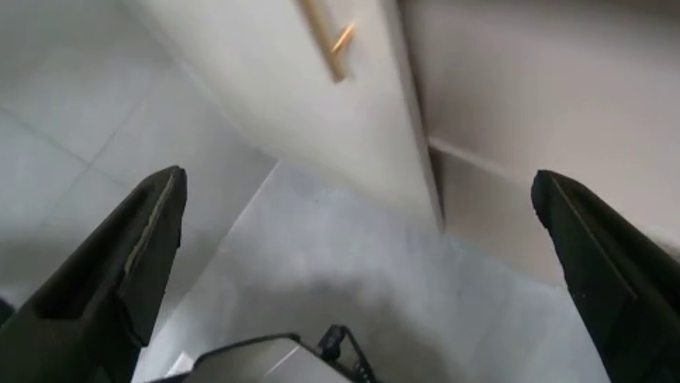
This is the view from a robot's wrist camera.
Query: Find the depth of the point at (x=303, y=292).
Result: ~91.5 cm.
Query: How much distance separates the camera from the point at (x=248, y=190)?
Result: ~96.1 cm.
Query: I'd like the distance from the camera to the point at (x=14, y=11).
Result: ~50.4 cm.
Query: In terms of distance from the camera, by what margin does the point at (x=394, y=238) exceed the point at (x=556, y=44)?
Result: ~39.9 cm.
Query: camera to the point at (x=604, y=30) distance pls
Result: ~47.9 cm.
